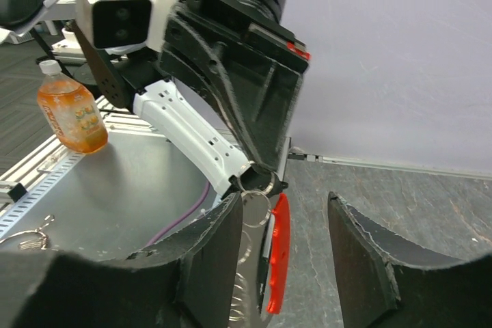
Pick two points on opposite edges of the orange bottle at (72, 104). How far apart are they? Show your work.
True size ≈ 10.4 cm
Opposite edges: (46, 119), (91, 94)
Size in the image = √((91 - 46)² + (119 - 94)²) = 51 px
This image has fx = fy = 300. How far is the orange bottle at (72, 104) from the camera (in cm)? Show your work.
Distance = focal length · true size / size in the image = 300 · 10.4 / 51 = 61.2 cm
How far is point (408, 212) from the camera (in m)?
0.601
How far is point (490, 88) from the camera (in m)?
0.634
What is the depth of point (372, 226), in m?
0.098
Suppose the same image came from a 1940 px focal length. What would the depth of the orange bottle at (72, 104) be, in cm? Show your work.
Distance = focal length · true size / size in the image = 1940 · 10.4 / 51 = 395.6 cm
